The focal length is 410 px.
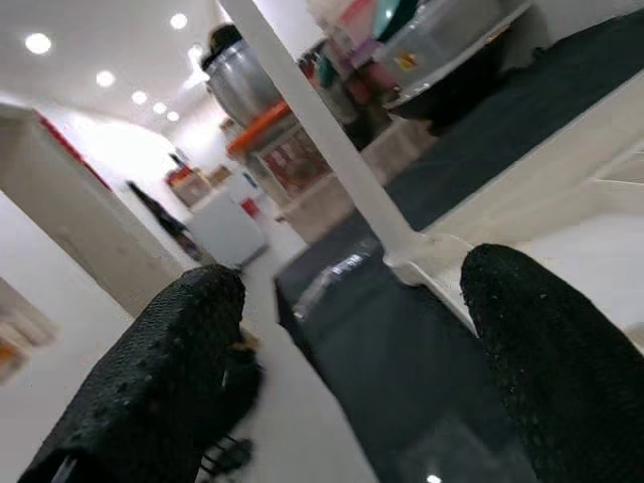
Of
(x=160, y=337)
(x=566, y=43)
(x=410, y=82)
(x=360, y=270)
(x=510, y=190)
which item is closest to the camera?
(x=160, y=337)

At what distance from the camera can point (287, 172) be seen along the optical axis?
134.2 centimetres

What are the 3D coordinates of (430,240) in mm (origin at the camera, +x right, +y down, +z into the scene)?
(121, 0, 467)

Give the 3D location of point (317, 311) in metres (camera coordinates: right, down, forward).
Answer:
(-0.011, 0.104, 0.607)

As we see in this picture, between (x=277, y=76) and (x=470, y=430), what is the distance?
1.153ft

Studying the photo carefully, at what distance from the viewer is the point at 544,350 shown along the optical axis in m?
0.070

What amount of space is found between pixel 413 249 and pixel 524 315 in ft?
1.279

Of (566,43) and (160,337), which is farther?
(566,43)

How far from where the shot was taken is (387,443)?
13.27 inches

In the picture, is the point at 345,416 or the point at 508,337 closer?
the point at 508,337

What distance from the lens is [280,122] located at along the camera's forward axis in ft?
4.241

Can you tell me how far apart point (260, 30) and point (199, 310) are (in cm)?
37.7

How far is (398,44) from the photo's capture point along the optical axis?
1041 mm

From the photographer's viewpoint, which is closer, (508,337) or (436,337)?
(508,337)

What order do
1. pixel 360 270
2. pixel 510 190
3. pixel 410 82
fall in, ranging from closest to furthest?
1. pixel 510 190
2. pixel 360 270
3. pixel 410 82

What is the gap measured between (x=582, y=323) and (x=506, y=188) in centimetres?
43.3

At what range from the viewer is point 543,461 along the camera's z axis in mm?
69

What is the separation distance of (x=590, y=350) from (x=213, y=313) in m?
0.068

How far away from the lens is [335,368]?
466 millimetres

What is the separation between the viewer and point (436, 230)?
48.2 centimetres

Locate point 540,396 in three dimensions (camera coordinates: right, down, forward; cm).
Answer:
(3.7, 2.7, 6.9)

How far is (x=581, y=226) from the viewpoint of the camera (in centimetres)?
37.1

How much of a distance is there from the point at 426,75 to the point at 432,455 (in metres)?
0.974
